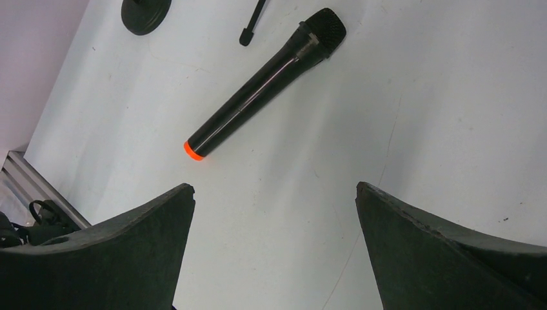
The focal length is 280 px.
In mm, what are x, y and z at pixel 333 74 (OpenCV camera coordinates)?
(67, -95, 323)

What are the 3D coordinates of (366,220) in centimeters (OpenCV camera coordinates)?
(4.4, 3.1, 13.4)

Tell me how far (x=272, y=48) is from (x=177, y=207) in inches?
11.58

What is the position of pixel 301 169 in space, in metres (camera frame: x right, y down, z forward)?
(0.030, 0.015, 0.322)

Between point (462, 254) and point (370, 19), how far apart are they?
31.3 cm

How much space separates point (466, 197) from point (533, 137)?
0.242 feet

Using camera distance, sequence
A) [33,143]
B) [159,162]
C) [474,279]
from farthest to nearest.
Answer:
[33,143] → [159,162] → [474,279]

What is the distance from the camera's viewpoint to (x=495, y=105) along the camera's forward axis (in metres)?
0.252

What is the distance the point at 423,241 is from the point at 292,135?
0.841 ft

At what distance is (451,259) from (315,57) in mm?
273

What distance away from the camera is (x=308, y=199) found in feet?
1.028

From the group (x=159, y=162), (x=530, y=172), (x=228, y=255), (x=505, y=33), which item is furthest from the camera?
(x=159, y=162)

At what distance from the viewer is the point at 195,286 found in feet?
1.182

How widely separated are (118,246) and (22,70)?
73.0cm

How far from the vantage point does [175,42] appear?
44.5 cm

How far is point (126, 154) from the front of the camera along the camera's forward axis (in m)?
0.454

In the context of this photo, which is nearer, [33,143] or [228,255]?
[228,255]

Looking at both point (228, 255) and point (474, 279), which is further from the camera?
point (228, 255)

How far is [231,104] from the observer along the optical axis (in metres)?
0.340

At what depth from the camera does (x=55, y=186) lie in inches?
20.81

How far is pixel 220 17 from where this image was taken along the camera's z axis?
411 mm

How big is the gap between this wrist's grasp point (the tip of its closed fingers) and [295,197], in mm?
174

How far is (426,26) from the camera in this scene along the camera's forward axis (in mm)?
287

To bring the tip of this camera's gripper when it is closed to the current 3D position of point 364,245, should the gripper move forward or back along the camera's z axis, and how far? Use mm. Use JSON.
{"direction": "forward", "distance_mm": 132}

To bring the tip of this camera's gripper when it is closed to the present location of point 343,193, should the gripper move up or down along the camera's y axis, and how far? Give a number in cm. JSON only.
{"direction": "down", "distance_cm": 2.3}

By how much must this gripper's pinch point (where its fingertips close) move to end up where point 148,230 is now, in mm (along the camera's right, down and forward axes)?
(-44, 9, -54)

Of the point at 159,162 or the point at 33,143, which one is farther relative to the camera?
the point at 33,143
